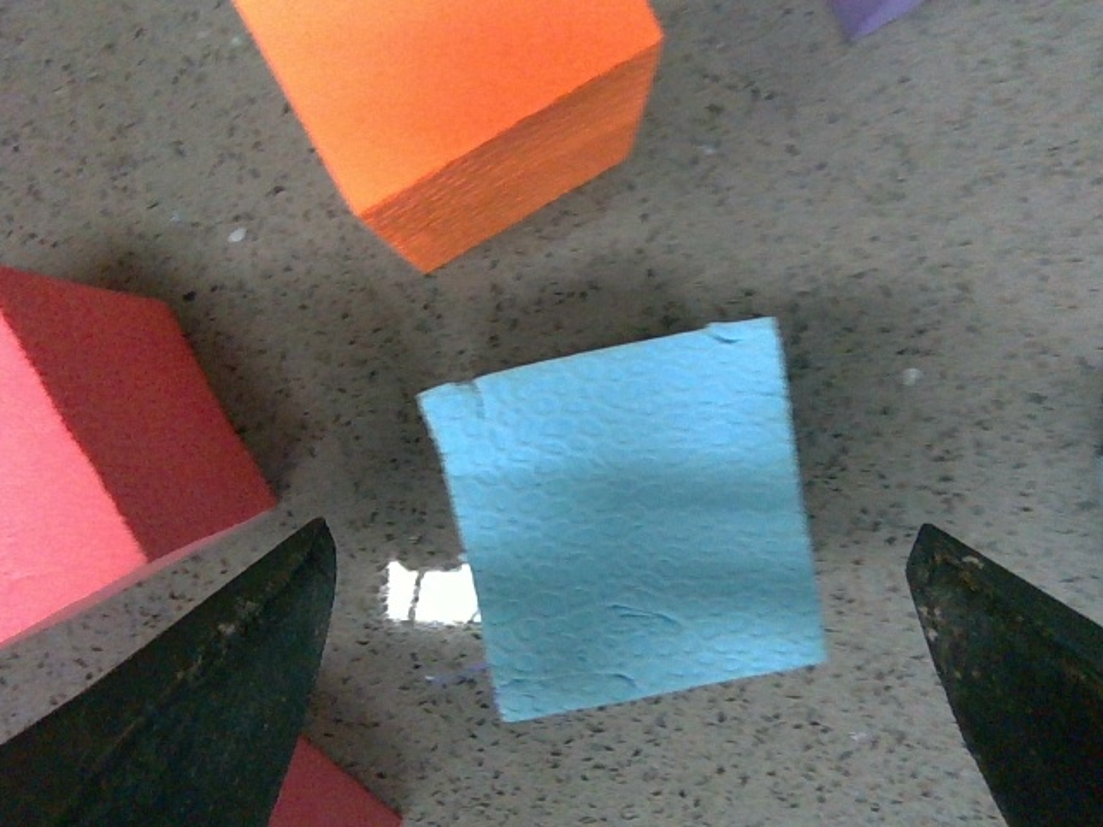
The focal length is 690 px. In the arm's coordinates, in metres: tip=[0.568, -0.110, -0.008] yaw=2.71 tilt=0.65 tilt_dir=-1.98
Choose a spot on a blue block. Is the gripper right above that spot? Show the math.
Blue block: at (626, 478)
Going straight down, the gripper lands at: (605, 563)
Error right in the image ≈ 0.002 m
Error up in the image ≈ 0.014 m
Image right, in the arm's axes = (cos(yaw), sin(yaw)) = (cos(2.71), sin(2.71)) = (-0.908, 0.418)
Image up, in the arm's axes = (-sin(yaw), cos(yaw)) = (-0.418, -0.908)
Move = error right · image right + error up · image up = 0.002 · (-0.908, 0.418) + 0.014 · (-0.418, -0.908) = (-0.008, -0.012) m
Goal = tip + move = (0.568, -0.110) + (-0.008, -0.012) = (0.560, -0.122) m
Length of the move = √((-0.008)² + (-0.012)²) = 0.014 m
Lined up (within 0.02 m)? 0.014 < 0.02, so yes
